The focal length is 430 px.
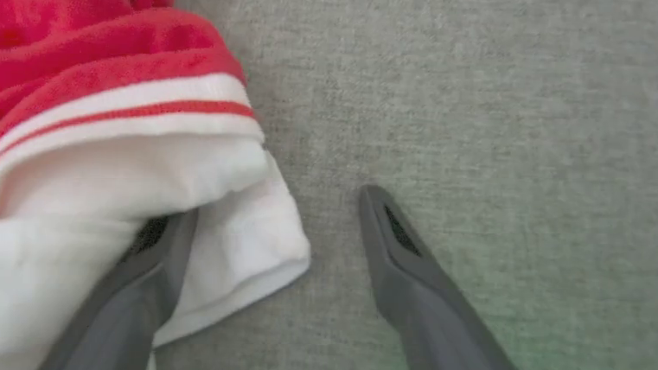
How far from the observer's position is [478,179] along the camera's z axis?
103 mm

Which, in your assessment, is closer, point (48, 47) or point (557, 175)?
point (48, 47)

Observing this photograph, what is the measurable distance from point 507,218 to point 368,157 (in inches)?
1.29

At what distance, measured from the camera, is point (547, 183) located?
102 mm

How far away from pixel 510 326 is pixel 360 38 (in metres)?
0.075

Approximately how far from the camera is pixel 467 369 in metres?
0.068

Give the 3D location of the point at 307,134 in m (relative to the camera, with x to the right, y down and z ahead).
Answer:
(-0.006, -0.012, 0.105)

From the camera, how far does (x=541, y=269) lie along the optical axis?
97mm

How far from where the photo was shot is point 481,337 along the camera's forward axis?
2.80 inches

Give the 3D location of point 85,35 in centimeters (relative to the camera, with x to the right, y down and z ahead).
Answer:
(-5.1, -3.1, 8.1)

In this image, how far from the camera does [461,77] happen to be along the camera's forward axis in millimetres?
109

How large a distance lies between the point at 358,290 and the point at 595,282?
1.90 inches

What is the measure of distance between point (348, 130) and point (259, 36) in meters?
0.036

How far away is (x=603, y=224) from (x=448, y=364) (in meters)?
0.053

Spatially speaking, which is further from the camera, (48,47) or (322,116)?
(322,116)

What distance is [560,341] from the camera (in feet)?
0.305

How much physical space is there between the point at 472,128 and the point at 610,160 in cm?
3.0

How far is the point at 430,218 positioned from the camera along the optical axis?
10.0 cm

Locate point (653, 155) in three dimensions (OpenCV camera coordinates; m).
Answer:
(0.072, -0.007, 0.102)

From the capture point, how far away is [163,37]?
8.5 cm
